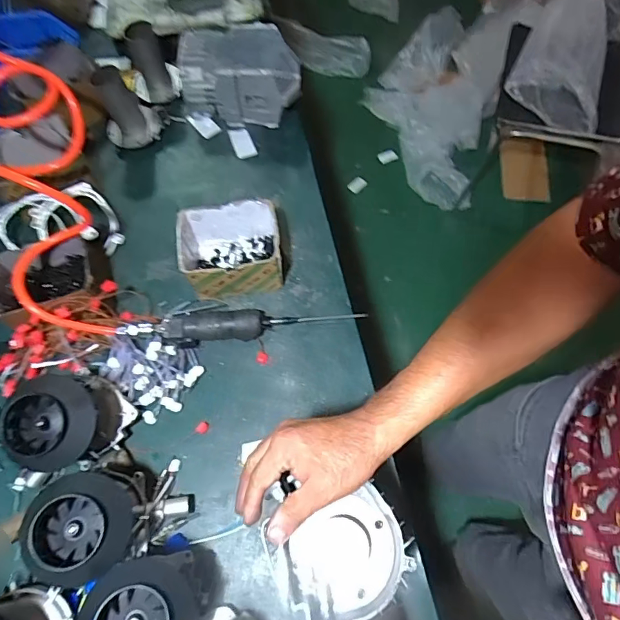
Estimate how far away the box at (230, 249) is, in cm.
70.4
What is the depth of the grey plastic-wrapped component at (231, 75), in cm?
82.4
